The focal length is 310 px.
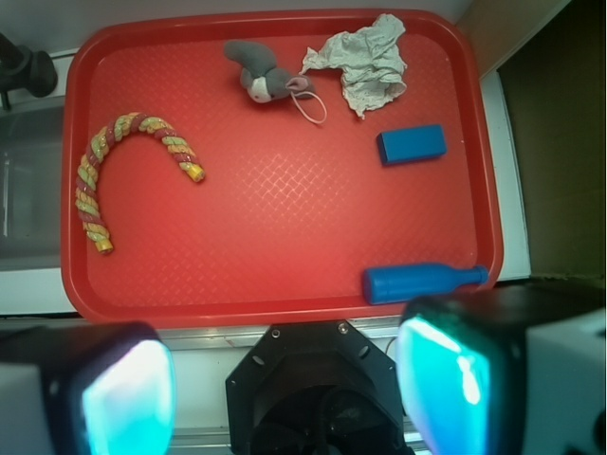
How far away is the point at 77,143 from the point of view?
29.0 cm

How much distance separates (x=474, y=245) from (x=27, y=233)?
1.460 feet

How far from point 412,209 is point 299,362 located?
0.177 metres

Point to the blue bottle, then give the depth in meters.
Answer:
(422, 281), 0.265 meters

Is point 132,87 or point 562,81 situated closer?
point 562,81

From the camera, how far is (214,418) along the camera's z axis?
0.929 ft

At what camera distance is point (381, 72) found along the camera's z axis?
0.289 m

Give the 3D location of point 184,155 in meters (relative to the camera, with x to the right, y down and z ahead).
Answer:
(-0.096, -0.071, 0.288)

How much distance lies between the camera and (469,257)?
11.83 inches

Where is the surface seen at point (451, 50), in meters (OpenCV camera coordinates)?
(0.170, -0.189, 0.310)

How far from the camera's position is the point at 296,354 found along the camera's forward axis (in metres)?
0.269

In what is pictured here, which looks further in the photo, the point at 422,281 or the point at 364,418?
the point at 422,281

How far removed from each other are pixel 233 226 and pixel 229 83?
0.468 feet

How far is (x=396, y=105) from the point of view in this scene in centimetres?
31.0

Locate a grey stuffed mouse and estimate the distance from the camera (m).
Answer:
(261, 75), 0.272 m

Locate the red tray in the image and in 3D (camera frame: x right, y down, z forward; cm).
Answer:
(276,266), at (-1.1, 3.3, 29.5)

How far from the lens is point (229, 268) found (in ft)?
0.962

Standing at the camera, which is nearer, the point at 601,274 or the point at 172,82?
the point at 601,274

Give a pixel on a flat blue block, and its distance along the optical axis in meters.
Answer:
(413,144), 0.295 meters

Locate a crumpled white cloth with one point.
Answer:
[369, 66]

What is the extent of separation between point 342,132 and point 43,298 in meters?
0.337

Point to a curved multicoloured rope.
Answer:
(88, 174)

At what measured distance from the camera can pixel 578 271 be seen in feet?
0.827
